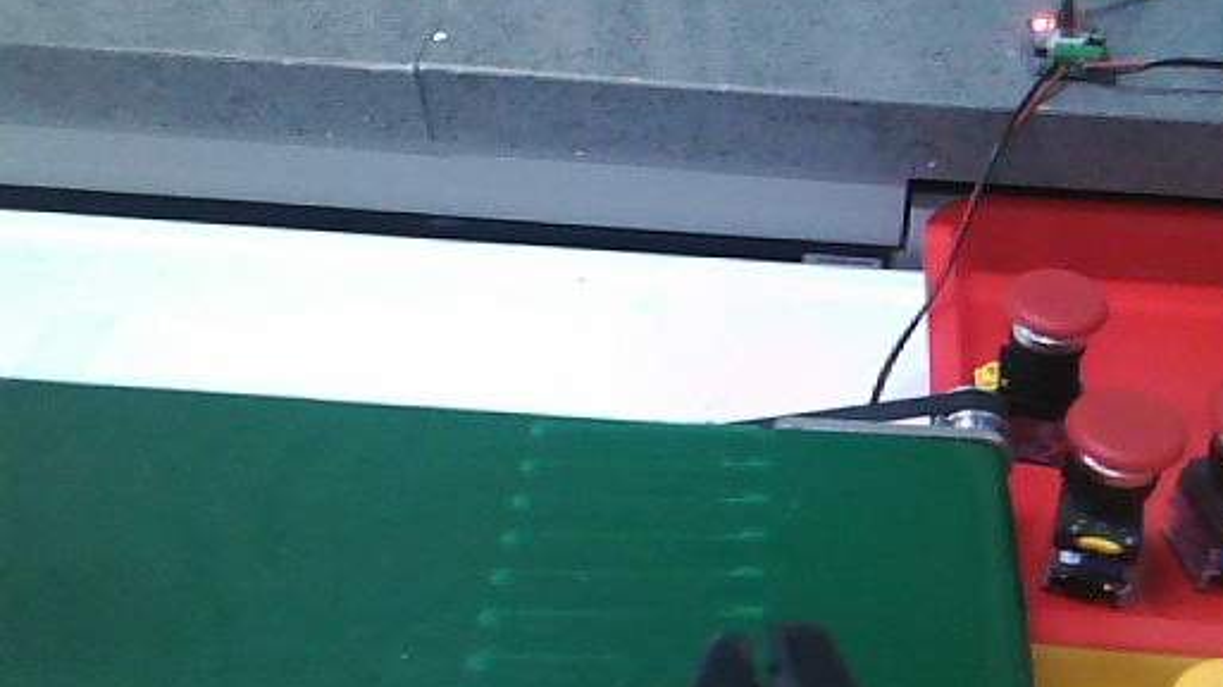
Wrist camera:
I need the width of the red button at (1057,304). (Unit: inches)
It's about 1.4 inches across.
